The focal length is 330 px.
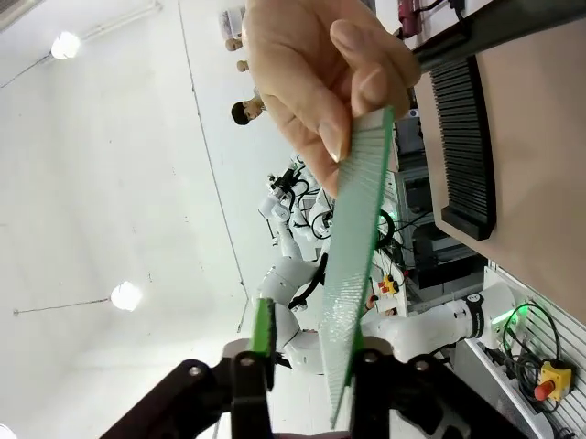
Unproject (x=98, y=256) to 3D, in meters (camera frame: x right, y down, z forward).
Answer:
(-3.631, 0.558, 5.359)

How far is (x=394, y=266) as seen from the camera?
80.67 inches

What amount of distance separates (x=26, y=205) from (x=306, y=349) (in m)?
6.010

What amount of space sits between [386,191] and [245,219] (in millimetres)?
3863

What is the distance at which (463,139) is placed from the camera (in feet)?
2.004

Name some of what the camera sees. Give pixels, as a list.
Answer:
- pale green dotted PCB (357, 257)

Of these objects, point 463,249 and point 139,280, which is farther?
point 139,280

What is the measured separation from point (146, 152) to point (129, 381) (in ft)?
11.893

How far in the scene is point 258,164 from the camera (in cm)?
528.1

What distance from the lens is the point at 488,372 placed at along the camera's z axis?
0.843 m

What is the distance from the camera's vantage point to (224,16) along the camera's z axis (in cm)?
404.5

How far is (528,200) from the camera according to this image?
0.467 metres

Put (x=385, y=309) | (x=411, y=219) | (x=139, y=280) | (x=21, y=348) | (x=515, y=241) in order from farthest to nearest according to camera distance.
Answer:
(x=139, y=280) > (x=21, y=348) > (x=385, y=309) > (x=411, y=219) > (x=515, y=241)

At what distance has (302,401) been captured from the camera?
10.157 ft

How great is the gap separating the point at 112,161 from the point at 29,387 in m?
4.051

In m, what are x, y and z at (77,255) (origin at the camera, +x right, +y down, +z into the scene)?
(-4.087, 0.550, 5.267)

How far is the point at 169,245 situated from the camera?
549.8cm

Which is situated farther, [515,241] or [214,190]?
[214,190]
